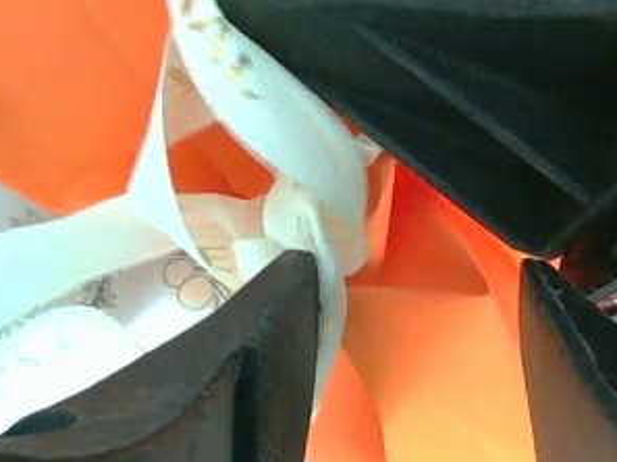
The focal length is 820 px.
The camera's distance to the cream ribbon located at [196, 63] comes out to 0.140 m.
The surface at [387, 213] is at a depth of 0.172 m.
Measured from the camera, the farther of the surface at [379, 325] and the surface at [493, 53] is the surface at [379, 325].
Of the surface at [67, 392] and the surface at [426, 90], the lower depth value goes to the surface at [426, 90].
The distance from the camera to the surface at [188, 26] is 0.139 m.
